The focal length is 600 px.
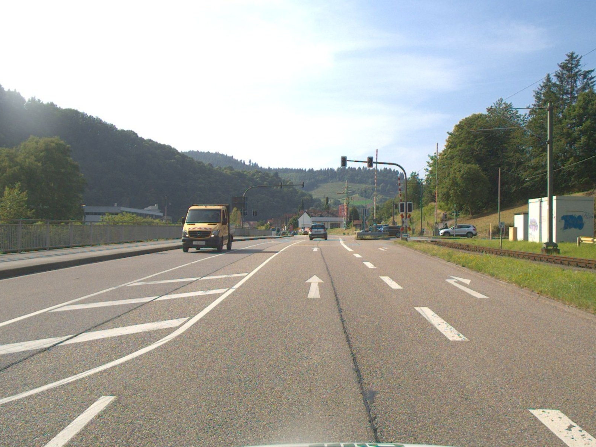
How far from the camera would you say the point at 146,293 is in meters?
12.3

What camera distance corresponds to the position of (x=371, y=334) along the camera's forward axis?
26.2 ft

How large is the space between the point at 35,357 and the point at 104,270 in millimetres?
11899

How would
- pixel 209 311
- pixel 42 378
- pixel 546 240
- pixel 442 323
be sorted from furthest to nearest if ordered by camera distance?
pixel 546 240
pixel 209 311
pixel 442 323
pixel 42 378

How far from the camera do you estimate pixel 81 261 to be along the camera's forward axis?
20810mm

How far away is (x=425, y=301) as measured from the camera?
11120mm

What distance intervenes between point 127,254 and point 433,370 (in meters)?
21.6

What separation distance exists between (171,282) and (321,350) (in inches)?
322

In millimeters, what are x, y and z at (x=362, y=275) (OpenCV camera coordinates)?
(1777, 1351, 16518)

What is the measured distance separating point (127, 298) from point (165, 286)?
2.20 meters

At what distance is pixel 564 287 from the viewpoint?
36.0 ft

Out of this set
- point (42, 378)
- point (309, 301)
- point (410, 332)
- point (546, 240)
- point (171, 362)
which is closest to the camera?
point (42, 378)

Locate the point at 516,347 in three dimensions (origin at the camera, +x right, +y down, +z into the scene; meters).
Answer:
(2.62, 1.41, 7.10)

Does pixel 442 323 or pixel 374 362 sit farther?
pixel 442 323

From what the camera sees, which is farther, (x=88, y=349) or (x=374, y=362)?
(x=88, y=349)

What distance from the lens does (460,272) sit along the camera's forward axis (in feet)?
56.0

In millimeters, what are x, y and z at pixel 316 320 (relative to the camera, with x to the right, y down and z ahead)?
(276, 1396, 9092)

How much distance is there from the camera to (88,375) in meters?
5.90

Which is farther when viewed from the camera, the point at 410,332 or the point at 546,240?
the point at 546,240

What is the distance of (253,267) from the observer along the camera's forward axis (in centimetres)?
1909

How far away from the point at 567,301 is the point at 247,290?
6.30 metres

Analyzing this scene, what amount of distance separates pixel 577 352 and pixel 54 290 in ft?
33.1

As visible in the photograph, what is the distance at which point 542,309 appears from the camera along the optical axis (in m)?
10.0
